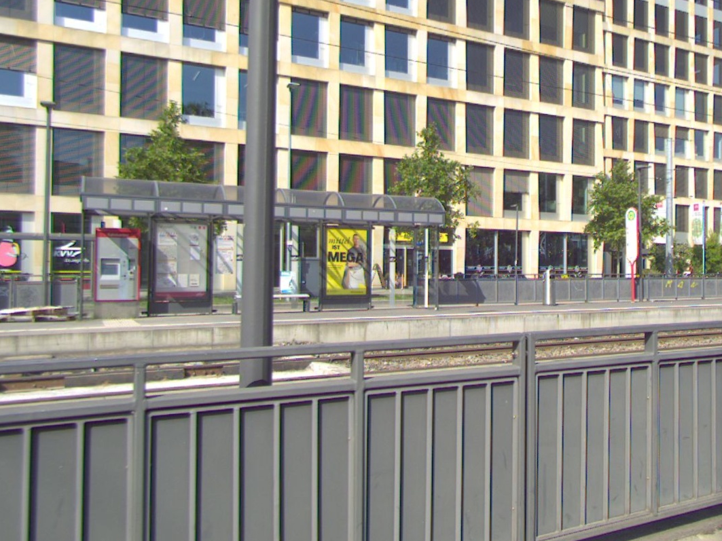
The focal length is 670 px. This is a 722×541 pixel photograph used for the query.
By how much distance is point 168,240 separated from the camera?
657 inches

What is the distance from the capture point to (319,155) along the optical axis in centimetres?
3719

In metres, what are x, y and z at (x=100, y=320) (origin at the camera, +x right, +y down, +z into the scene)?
(-4.69, 0.87, 13.11)

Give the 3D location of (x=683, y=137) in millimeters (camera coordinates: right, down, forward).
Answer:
(31932, -12703, 62287)

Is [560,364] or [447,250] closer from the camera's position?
[560,364]

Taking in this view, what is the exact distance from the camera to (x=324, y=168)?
3706 cm

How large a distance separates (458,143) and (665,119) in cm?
3217

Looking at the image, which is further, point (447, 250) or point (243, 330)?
point (447, 250)

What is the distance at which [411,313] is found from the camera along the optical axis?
47.2ft

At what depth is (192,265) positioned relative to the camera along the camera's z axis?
668 inches

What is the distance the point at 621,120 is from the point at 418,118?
29.4 meters

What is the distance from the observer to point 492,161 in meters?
41.0

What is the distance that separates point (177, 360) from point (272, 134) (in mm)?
26907

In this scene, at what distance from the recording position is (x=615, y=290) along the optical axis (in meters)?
22.1

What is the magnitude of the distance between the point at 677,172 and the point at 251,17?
6855cm

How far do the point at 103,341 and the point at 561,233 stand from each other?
119 ft

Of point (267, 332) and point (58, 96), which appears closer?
point (267, 332)

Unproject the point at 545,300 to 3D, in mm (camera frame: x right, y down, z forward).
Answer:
(5207, 825, 18389)

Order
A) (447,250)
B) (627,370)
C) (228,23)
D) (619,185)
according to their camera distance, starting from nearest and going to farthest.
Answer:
(228,23), (627,370), (619,185), (447,250)

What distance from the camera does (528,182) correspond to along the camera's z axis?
138 ft

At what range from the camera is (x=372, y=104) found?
38.0 meters

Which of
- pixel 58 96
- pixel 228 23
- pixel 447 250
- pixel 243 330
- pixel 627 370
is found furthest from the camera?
pixel 447 250

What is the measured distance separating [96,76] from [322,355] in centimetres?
2686
